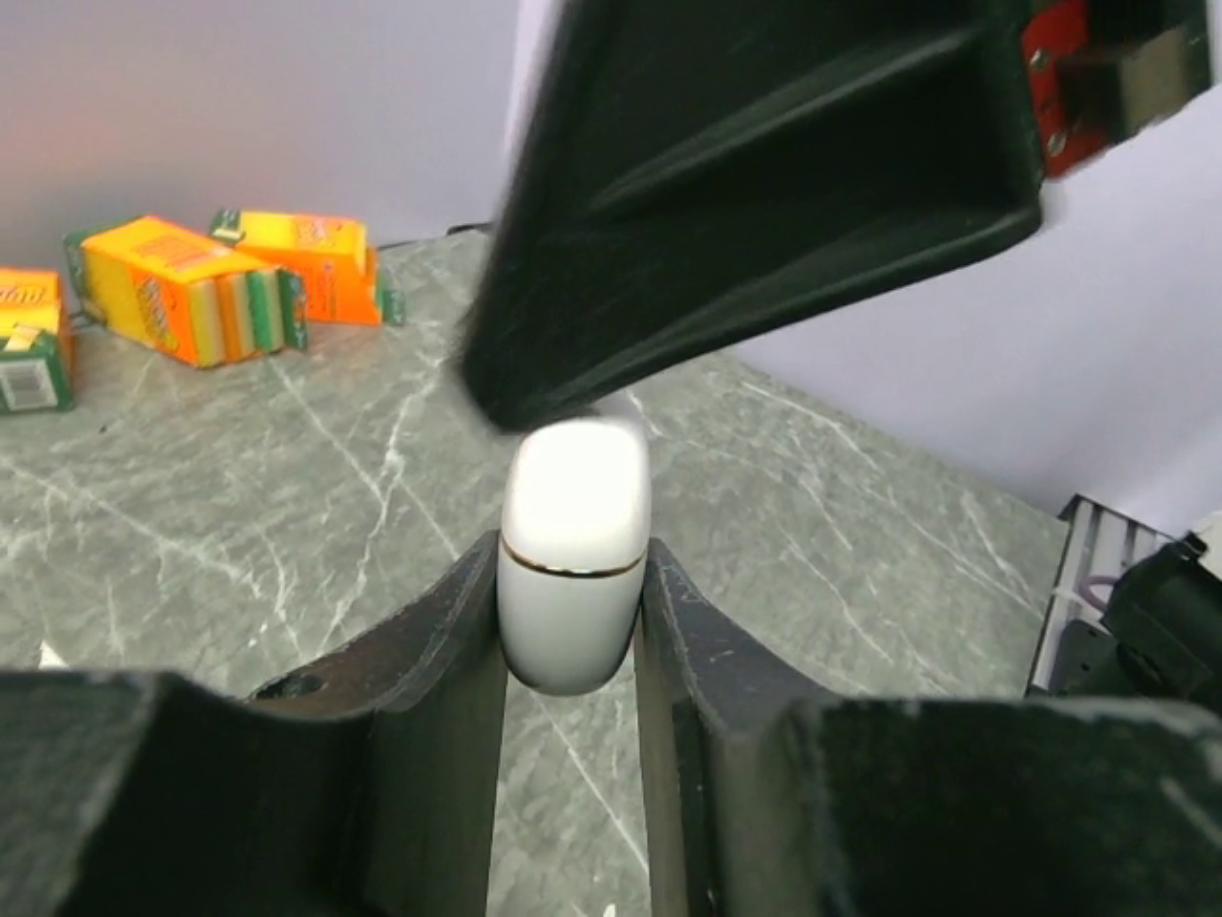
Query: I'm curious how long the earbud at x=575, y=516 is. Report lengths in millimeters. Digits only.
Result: 44
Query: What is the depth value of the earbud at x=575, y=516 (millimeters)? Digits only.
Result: 107
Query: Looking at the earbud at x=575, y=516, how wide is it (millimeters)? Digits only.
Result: 21
